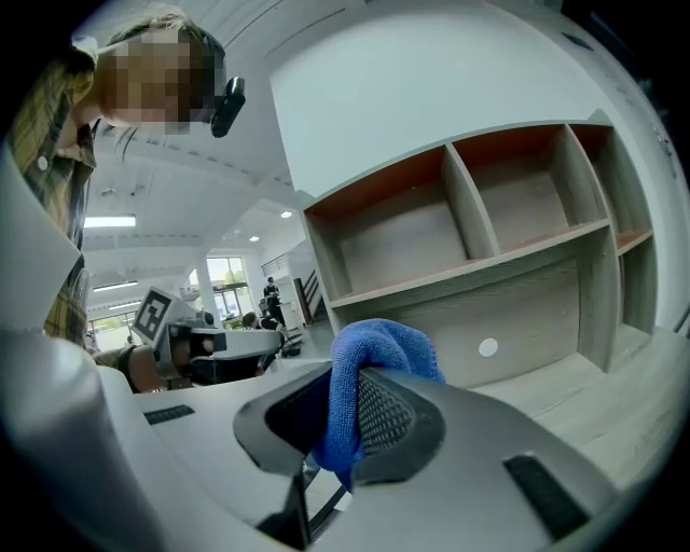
[request] How far is the blue cloth located at (347, 380) from where the picture was taken (millimetres)? No need to be exact. Digits only.
[reply] 90
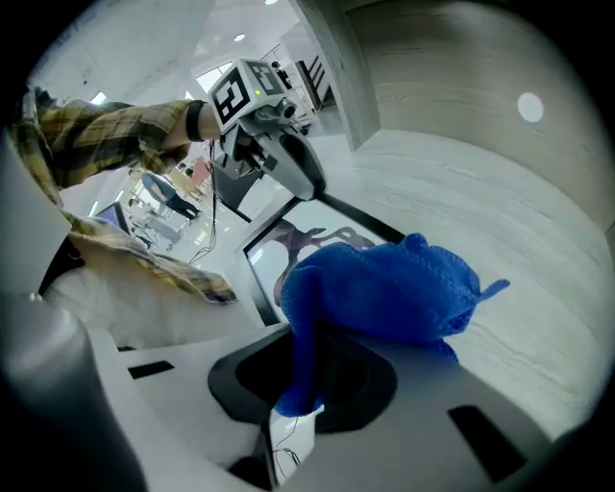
[request] How far is the cloth located at (384, 287) from where the picture was taken (millimetres)? No need to be exact. Digits only.
[reply] 82
